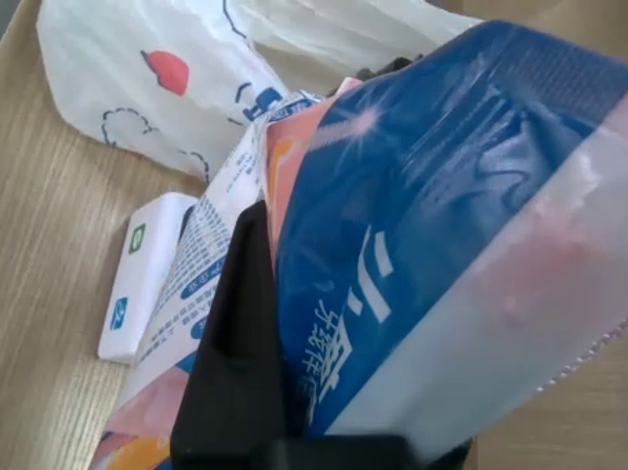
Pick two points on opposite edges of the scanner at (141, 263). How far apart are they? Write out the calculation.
Actual size ≈ 9.7 cm
Endpoints: (103, 358), (171, 192)
Apparent size = √((171 − 103)² + (358 − 192)²) = 179 px
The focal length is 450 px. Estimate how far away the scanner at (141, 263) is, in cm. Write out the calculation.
Distance = focal length × actual size / apparent size = 450 × 9.7 / 179 = 24.4 cm
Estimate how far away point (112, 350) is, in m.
0.232
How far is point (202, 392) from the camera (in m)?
0.071
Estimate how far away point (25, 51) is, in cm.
27.0
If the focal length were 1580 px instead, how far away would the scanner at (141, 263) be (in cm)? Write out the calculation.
Distance = focal length × actual size / apparent size = 1580 × 9.7 / 179 = 85.6 cm
